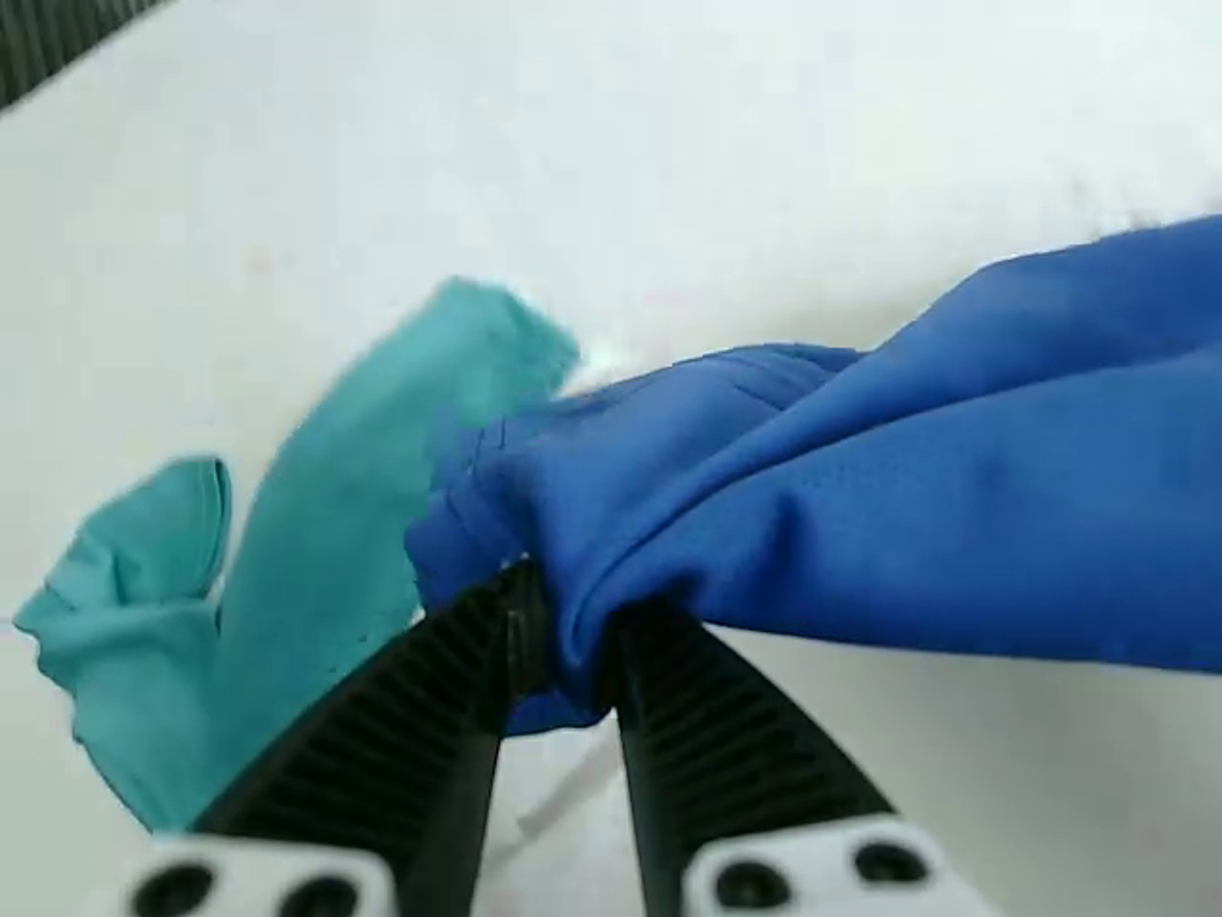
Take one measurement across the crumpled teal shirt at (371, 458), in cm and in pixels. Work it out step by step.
Actual size: about 26.0 cm
Edge pixels: (72, 731), (534, 310)
Size in pixels = sqrt((534 - 72)^2 + (731 - 310)^2) = 625 px
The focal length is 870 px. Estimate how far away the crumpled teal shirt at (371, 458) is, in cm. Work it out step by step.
Depth = focal length * actual size / size in pixels = 870 * 26.0 / 625 = 36.2 cm
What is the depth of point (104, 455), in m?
0.384
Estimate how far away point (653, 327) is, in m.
0.320
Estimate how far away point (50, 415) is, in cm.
39.4
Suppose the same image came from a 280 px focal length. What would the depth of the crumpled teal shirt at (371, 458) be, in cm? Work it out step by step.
Depth = focal length * actual size / size in pixels = 280 * 26.0 / 625 = 11.6 cm
